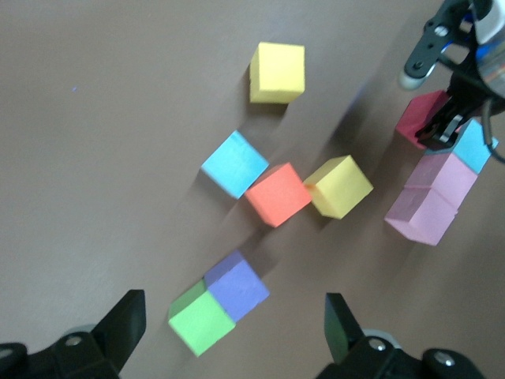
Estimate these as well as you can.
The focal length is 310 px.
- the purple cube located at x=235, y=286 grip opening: 57 mm
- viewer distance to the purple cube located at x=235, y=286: 385 mm
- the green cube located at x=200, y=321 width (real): 61 mm
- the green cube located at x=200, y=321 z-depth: 377 mm
